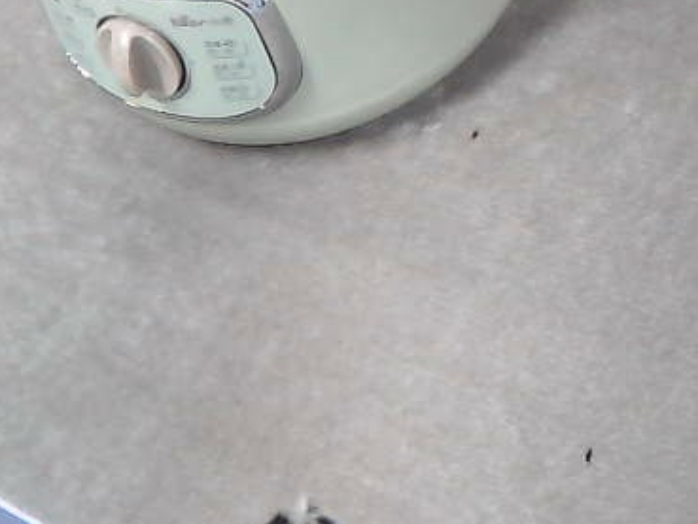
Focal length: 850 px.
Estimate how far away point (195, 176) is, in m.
0.431
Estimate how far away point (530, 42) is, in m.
0.416
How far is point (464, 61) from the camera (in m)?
0.421
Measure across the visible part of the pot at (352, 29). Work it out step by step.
True span ~ 19.6 cm
Edges: (53, 32), (490, 32)
Apparent span = 490 - 53 = 437 px
